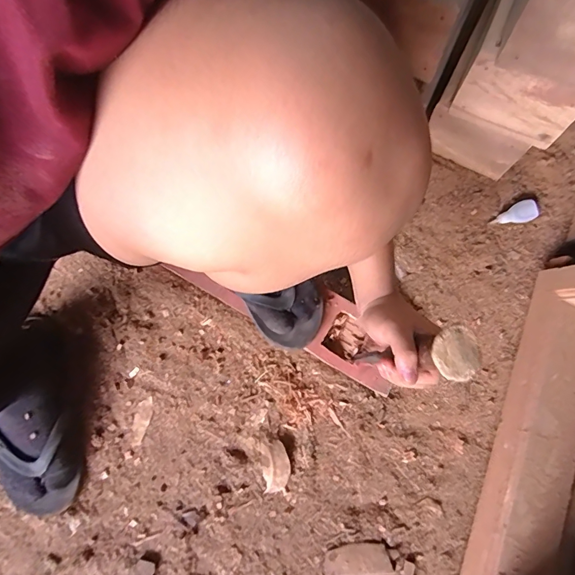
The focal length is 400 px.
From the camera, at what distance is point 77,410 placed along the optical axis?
627 mm

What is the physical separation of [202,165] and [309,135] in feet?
0.17

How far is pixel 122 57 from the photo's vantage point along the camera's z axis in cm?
18.9

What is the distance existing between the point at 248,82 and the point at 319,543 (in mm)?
613

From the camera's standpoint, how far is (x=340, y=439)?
61.0 centimetres

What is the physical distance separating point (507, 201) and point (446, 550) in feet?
1.76

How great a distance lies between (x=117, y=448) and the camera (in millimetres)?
632

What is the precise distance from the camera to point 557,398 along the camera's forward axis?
20.72 inches

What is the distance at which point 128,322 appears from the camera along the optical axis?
0.66m

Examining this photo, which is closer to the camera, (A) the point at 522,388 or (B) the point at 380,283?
(B) the point at 380,283

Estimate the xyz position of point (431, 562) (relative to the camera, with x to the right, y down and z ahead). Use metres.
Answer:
(0.201, 0.377, 0.562)

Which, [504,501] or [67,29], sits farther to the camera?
[504,501]

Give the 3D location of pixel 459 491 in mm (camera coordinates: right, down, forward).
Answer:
(250, 293, 578)

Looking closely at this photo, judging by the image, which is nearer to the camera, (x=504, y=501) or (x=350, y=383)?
(x=504, y=501)

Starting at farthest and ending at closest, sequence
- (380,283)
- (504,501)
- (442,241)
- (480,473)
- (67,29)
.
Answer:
1. (442,241)
2. (480,473)
3. (504,501)
4. (380,283)
5. (67,29)

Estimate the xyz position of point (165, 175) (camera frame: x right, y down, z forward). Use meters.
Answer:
(-0.055, -0.052, 0.191)

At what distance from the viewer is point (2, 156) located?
209 millimetres

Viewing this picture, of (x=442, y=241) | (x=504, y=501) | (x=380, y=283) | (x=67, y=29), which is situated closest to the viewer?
(x=67, y=29)

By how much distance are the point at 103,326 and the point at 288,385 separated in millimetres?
303

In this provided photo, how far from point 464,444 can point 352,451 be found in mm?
166

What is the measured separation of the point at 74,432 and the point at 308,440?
0.33m

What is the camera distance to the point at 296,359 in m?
0.64

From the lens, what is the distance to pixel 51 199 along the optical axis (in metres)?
0.24
